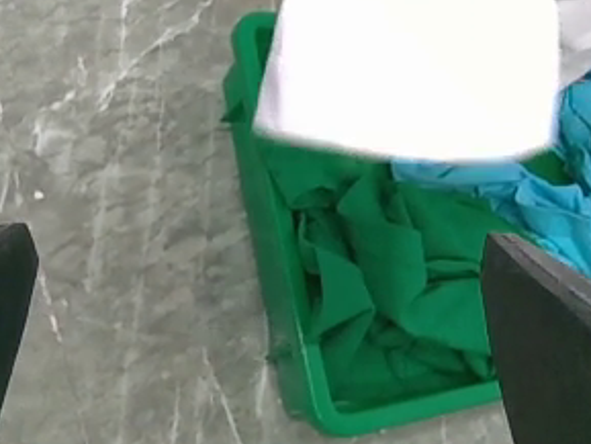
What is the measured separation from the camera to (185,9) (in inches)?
20.71

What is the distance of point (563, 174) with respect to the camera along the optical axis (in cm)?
63.8

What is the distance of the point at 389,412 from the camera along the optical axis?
17.01 inches

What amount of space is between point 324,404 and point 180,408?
0.272ft

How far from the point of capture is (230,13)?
21.34 inches

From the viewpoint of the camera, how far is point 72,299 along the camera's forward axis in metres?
0.435

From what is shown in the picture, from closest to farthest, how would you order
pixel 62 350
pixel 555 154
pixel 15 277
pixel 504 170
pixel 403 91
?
pixel 15 277 → pixel 403 91 → pixel 62 350 → pixel 504 170 → pixel 555 154

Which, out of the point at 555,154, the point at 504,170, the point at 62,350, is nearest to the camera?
the point at 62,350

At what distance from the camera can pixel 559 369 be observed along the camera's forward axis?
0.109 m

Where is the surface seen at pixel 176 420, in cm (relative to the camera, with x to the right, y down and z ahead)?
(-6.4, 10.6, 44.2)

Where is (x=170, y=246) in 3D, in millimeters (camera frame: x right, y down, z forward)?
(-73, 14, 470)

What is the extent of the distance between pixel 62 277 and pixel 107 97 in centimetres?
11.5

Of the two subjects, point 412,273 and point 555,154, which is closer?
point 412,273

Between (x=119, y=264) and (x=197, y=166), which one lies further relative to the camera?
(x=197, y=166)

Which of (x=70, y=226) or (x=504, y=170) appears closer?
(x=70, y=226)

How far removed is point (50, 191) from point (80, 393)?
112mm

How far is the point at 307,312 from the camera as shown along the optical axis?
1.397ft

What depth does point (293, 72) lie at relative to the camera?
0.213 m

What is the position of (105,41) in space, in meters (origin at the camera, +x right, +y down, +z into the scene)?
(-0.119, -0.112, 0.491)

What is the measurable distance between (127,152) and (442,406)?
231mm

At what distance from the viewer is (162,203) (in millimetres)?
476

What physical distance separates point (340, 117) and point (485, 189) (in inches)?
13.38

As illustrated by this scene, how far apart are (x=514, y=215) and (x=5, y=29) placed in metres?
0.338
